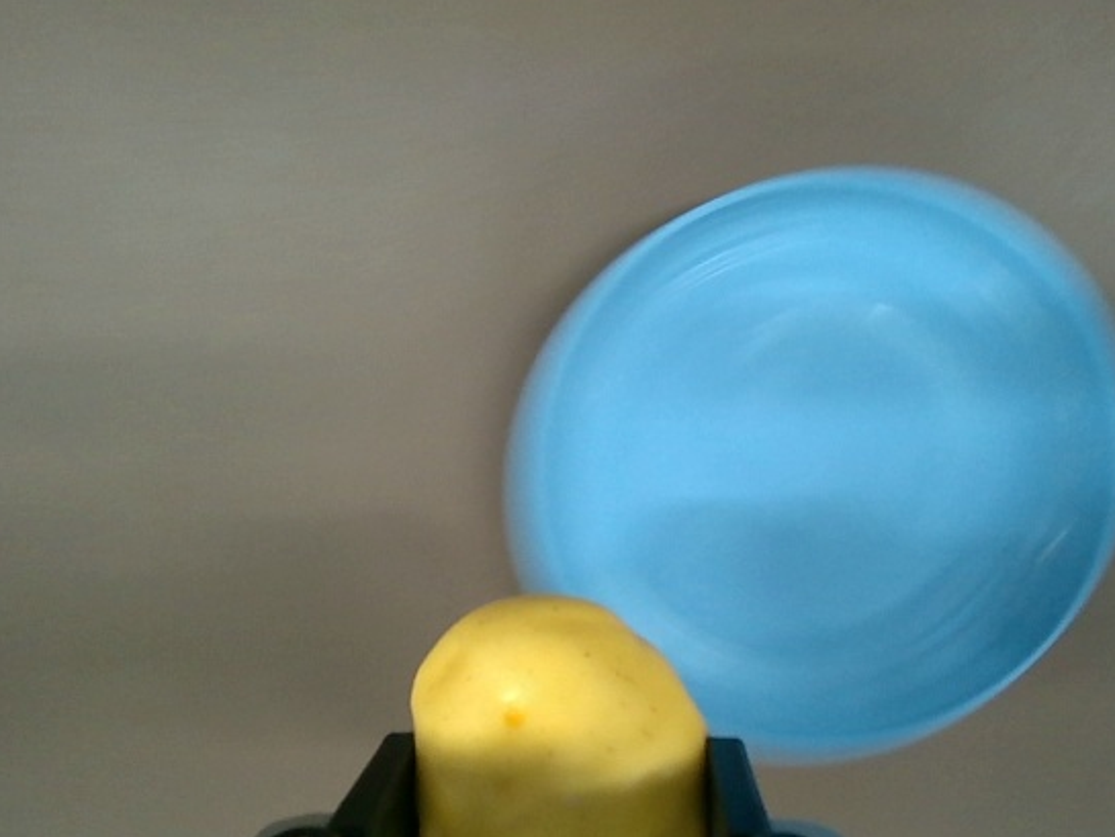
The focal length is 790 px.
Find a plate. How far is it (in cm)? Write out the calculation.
Location: (827, 432)
Edge pixels: (605, 270), (1065, 625)
Size in the image = sqrt((1065 - 605)**2 + (625 - 270)**2) = 581 px
Actual size ~ 19.6 cm
Distance from the camera = focal length * actual size / size in the image = 790 * 19.6 / 581 = 26.7 cm
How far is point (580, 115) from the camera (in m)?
0.248
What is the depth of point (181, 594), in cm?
29.5
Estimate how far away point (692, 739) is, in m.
0.148
